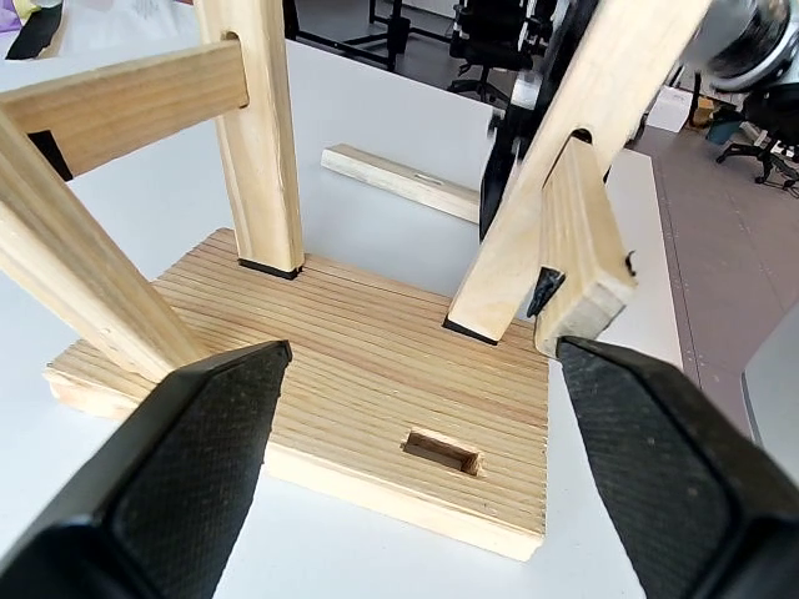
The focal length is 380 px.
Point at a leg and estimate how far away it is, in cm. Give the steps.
Pixel: (256, 136)
Edges: (220, 141), (292, 133)
Span in pixels = sqrt((292 - 220)**2 + (141 - 133)**2) = 72 px
True span ~ 3.6 cm
Distance = focal length * true span / span in pixels = 380 * 3.6 / 72 = 19.0 cm
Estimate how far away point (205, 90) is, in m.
0.153
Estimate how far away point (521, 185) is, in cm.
17.4
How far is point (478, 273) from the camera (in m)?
0.210
